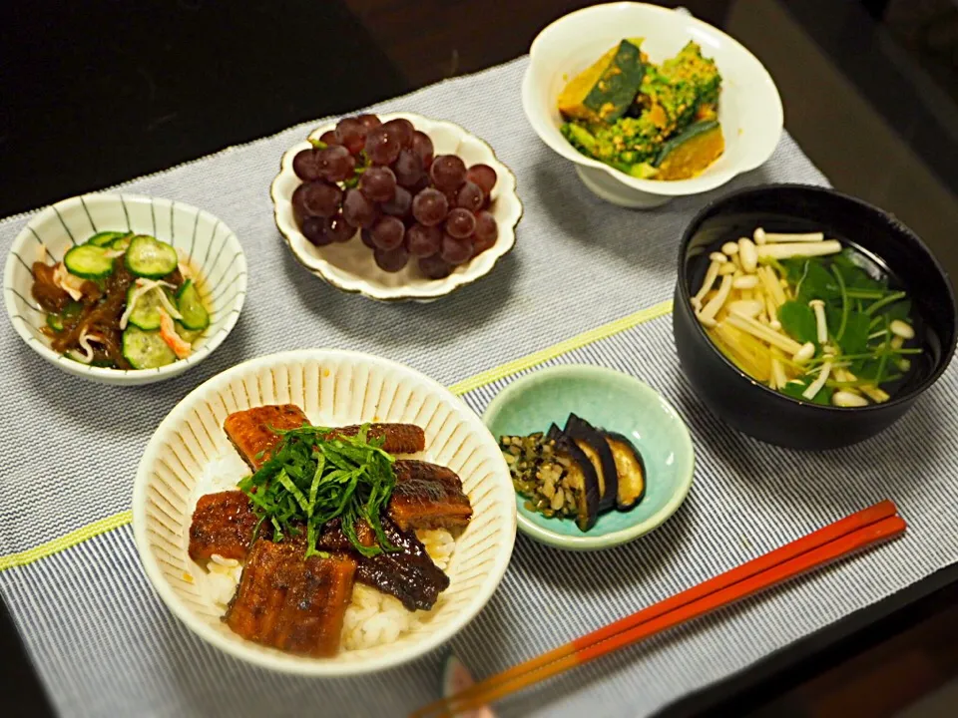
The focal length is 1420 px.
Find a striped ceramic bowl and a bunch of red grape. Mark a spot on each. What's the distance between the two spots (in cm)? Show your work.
Striped ceramic bowl: pixel (324, 403), depth ≈ 61.5 cm
Bunch of red grape: pixel (394, 196), depth ≈ 67.0 cm
Gap in the image plane ≈ 9.9 cm
Depth gap = 67.0 - 61.5 = 5.5 cm
Total distance = √(gap in the image plane² + depth gap²) = √(9.9² + 5.5²) = 11.3 cm
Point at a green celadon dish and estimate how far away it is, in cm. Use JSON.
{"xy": [609, 415], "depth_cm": 65.7}
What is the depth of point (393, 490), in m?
0.573
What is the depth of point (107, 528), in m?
0.611
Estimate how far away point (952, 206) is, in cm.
78.9
